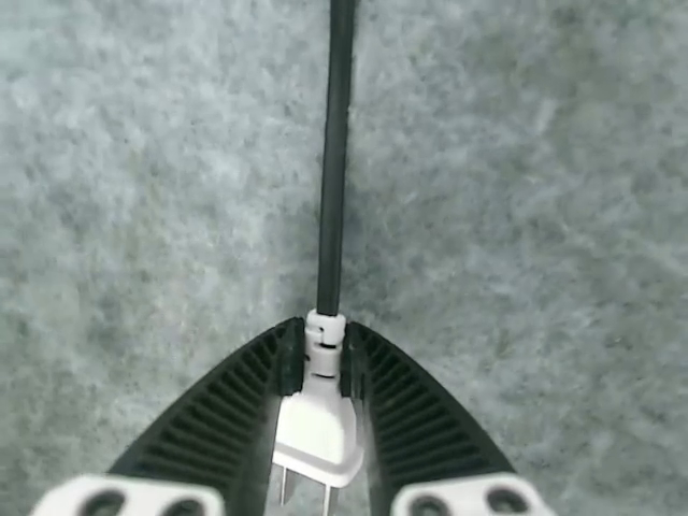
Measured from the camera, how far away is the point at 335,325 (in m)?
0.121

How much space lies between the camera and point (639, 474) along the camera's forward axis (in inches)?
5.39

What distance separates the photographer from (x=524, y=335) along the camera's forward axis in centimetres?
12.9

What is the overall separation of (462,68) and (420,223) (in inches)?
1.48

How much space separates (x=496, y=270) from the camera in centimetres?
12.5

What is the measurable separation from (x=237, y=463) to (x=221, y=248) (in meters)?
0.058

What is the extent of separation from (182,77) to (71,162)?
1.40 inches

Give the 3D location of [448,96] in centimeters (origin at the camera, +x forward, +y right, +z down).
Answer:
(11.6, 2.6, -3.7)

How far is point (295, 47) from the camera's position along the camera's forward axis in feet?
0.376

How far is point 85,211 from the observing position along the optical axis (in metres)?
0.125

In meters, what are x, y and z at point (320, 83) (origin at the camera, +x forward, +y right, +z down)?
(0.116, -0.004, -0.040)

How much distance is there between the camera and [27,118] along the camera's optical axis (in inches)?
4.74

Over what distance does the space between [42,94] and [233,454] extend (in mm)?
97

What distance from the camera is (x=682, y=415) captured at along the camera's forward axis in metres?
0.133

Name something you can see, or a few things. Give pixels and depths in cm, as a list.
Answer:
- plug (318, 426): 12.6 cm
